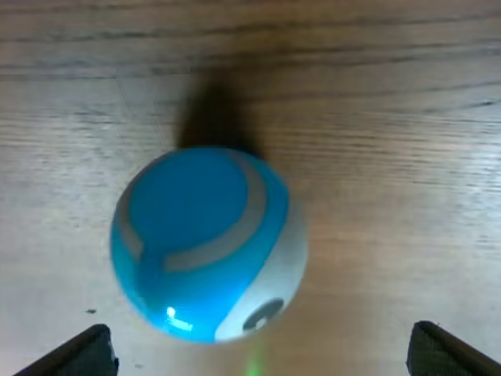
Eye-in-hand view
How far away is the blue ball at (209, 239) from the hand's fingertips, in centimetres? Round it.
3 centimeters.
